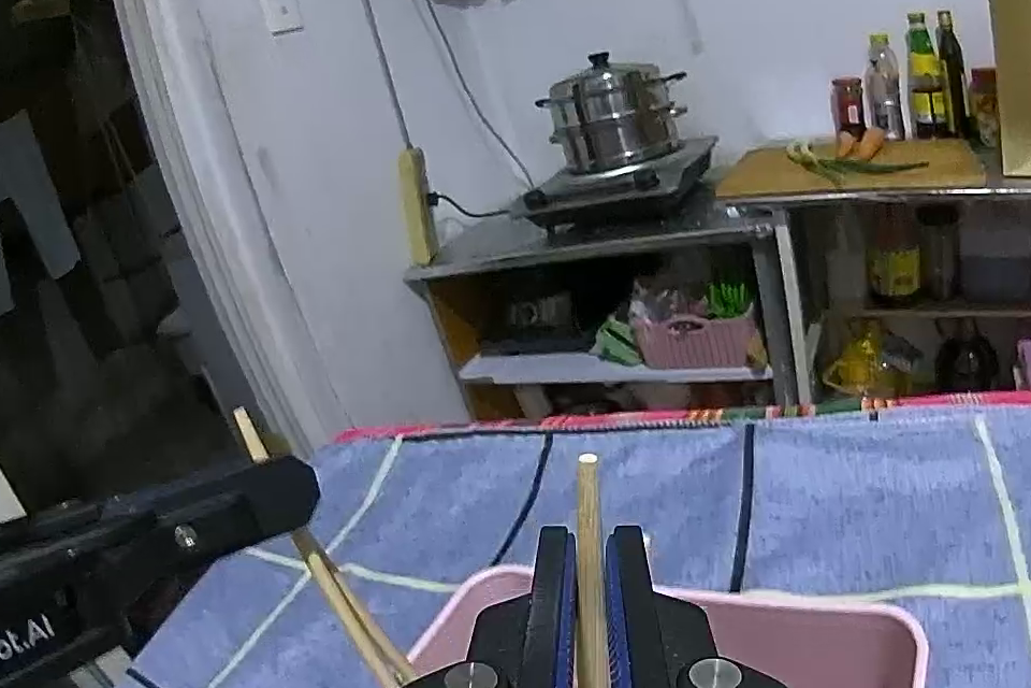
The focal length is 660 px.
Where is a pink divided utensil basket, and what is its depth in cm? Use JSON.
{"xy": [685, 342], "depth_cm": 117.5}
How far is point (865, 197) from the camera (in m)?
0.905
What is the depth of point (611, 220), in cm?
115.1
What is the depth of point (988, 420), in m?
0.395
